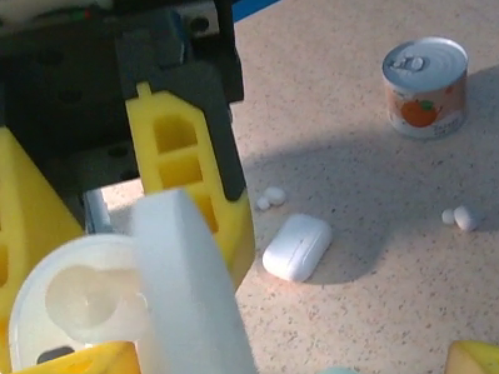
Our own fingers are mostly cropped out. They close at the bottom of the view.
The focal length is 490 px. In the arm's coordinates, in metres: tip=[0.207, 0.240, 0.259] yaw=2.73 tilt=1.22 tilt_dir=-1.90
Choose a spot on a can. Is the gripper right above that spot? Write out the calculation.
Can: at (427, 86)
Going straight down, the gripper lands: below the image
Gap right in the image ≈ 0.078 m
Gap up in the image ≈ 0.308 m
Image right, in the arm's axes = (cos(yaw), sin(yaw)) = (cos(2.73), sin(2.73)) = (-0.916, 0.400)
Image up, in the arm's axes = (-sin(yaw), cos(yaw)) = (-0.400, -0.916)
Move = gap right × image right + gap up × image up = 0.078 × (-0.916, 0.400) + 0.308 × (-0.400, -0.916) = (-0.195, -0.251) m
Goal = tip + move = (0.207, 0.240) + (-0.195, -0.251) = (0.012, -0.011) m
Length of the move = √((-0.195)² + (-0.251)²) = 0.318 m
Lined up (within 0.02 m)? 0.318 ≥ 0.02, so no
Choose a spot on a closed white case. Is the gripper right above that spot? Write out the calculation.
Closed white case: at (295, 245)
Going straight down, the gripper lands: below the image
Gap right in the image ≈ -0.050 m
Gap up in the image ≈ 0.194 m
Image right, in the arm's axes = (cos(yaw), sin(yaw)) = (cos(2.73), sin(2.73)) = (-0.916, 0.400)
Image up, in the arm's axes = (-sin(yaw), cos(yaw)) = (-0.400, -0.916)
Move = gap right × image right + gap up × image up = -0.050 × (-0.916, 0.400) + 0.194 × (-0.400, -0.916) = (-0.032, -0.198) m
Goal = tip + move = (0.207, 0.240) + (-0.032, -0.198) = (0.175, 0.042) m
Length of the move = √((-0.032)² + (-0.198)²) = 0.201 m
Lined up (within 0.02 m)? 0.201 ≥ 0.02, so no
